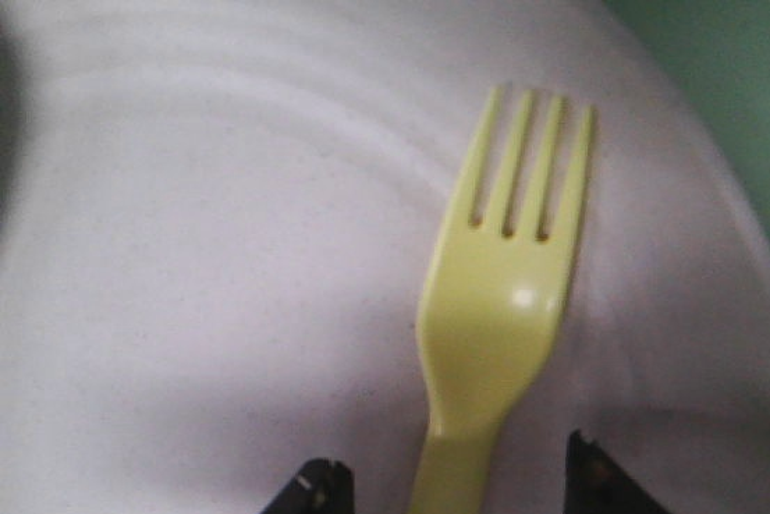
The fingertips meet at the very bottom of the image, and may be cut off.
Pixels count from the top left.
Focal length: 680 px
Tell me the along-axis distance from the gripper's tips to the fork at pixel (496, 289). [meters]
around 0.02 m
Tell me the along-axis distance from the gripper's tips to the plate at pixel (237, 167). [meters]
around 0.04 m
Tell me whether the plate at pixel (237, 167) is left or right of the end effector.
left
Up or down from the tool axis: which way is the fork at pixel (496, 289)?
up
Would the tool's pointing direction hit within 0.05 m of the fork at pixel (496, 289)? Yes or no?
yes
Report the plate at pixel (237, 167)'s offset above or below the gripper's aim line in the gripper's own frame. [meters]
up 0.05 m
